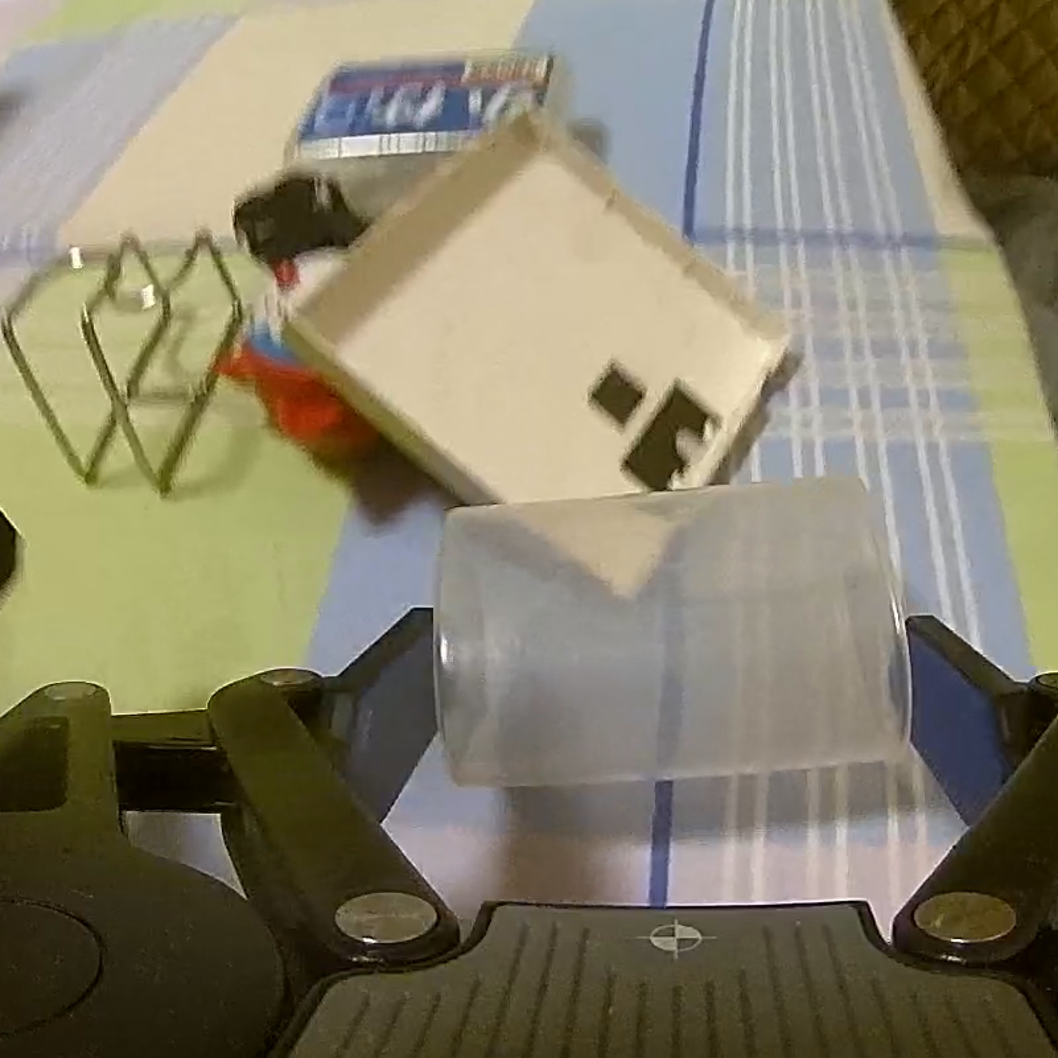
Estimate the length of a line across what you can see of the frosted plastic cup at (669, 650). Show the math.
Physical size: about 4.2 cm
Opposite edges: (657, 494), (680, 777)
Size in the image = sqrt((680 - 657)^2 + (777 - 494)^2) = 284 px
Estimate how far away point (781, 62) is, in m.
0.358
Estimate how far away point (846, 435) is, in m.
0.232
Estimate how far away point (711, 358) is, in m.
0.238
